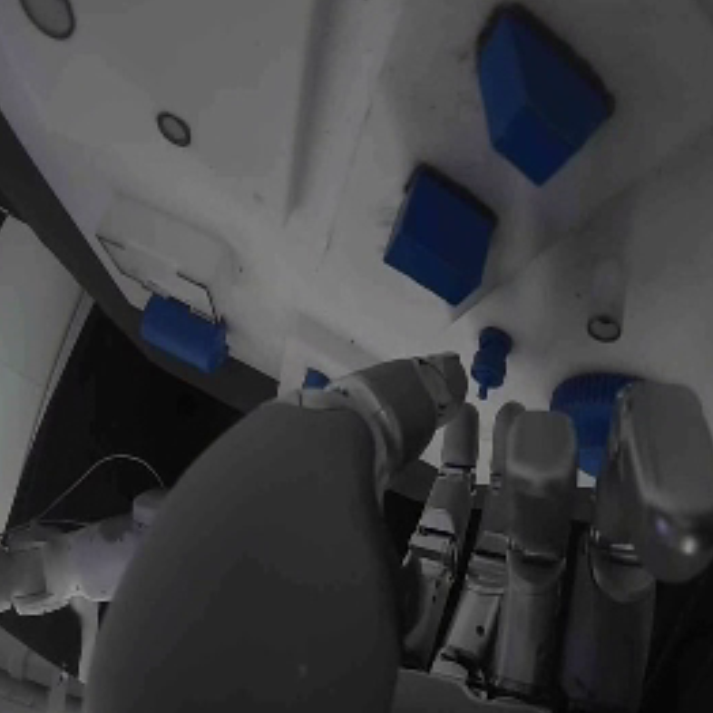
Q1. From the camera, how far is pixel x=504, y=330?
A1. I'd estimate 12.4 cm.

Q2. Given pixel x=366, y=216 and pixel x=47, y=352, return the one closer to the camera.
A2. Pixel x=366, y=216 is the nearer one.

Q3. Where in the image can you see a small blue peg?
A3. x=488, y=363

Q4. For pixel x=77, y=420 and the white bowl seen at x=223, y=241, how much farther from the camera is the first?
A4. I don't see the white bowl anywhere in the frame.

